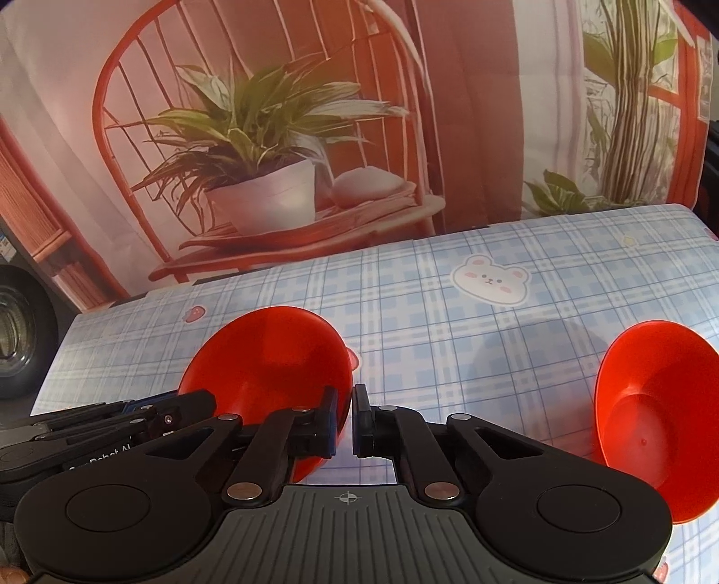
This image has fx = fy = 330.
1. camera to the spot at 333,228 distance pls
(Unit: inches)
16.8 inches
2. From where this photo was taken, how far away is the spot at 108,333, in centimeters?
36.9 centimeters
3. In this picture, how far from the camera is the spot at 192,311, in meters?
0.341 meters
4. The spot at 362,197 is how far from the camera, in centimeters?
40.3 centimeters
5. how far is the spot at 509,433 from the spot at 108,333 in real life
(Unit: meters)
0.464 meters
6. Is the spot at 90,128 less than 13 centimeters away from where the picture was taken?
No
